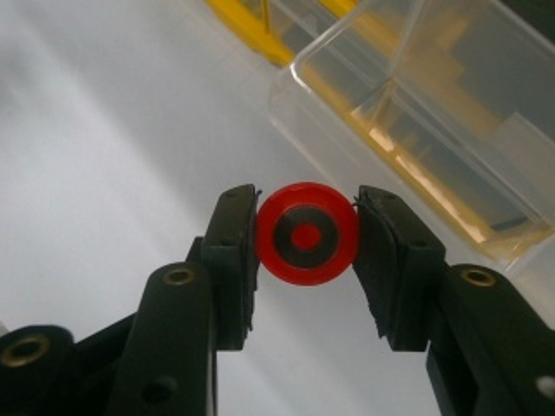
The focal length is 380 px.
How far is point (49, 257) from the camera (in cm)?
30.9
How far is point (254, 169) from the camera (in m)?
0.32
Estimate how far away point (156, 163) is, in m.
0.32
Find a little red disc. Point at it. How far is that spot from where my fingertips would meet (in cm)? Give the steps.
Where the fingertips would meet: pixel (306, 236), depth ≈ 11.2 cm
Little red disc: pixel (306, 215), depth ≈ 8.9 cm
Forward = object depth - fingertip depth = 8.9 - 11.2 = -2.3 cm
Right of the fingertips ≈ -0.2 cm
Down from the fingertips ≈ -0.7 cm
Total distance = √(forward² + right² + down²) = √((-2.3)² + (-0.2)² + (-0.7)²) = 2.4 cm
